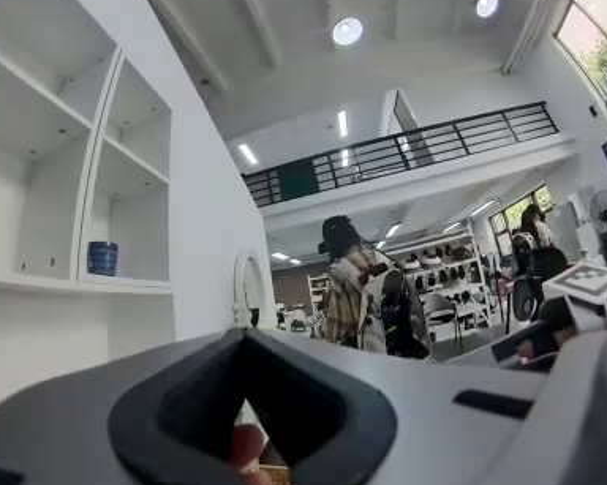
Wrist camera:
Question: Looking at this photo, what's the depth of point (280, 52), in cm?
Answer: About 416.3 cm.

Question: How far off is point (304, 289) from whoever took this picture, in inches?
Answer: It's about 311.1 in away.

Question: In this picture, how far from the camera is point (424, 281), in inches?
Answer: Approximately 165.5 in.

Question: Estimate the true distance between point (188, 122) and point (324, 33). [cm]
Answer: Best guess: 467.6 cm.

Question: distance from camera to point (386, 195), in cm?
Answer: Estimated at 412.9 cm.

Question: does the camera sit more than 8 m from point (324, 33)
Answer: nope

